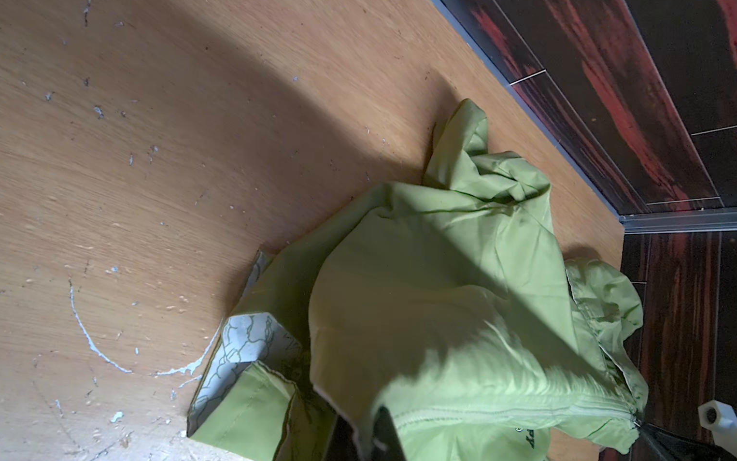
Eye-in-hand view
Guess how far the surface at (635, 141) is from the lens. 57.0 cm.
Quick one: depth of the surface at (526, 75)? 51.6 cm.
Which of these two is further from the camera: the surface at (318, 33), the surface at (577, 196)? The surface at (577, 196).
